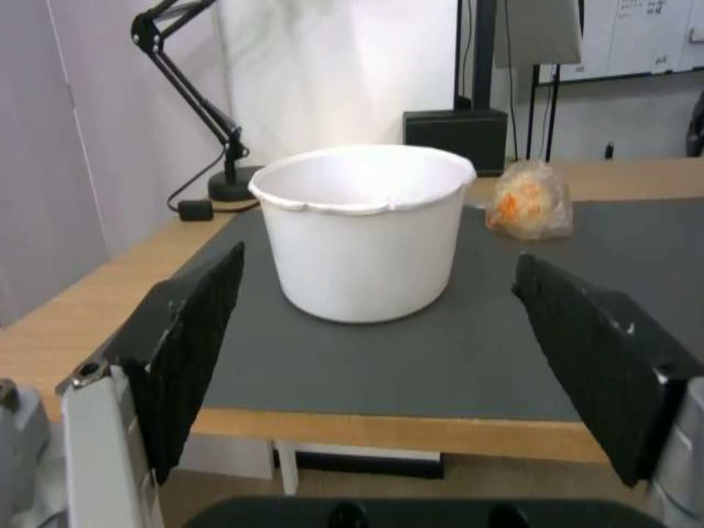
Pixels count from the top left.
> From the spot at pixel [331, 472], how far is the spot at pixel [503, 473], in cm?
54.1 cm
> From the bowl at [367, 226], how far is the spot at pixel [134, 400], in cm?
22.3 cm
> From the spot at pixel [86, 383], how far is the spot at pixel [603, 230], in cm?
54.7 cm
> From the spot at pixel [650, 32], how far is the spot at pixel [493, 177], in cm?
263.2 cm
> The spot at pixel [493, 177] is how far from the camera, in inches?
28.2 in
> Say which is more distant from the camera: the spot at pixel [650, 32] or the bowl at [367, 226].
the spot at pixel [650, 32]
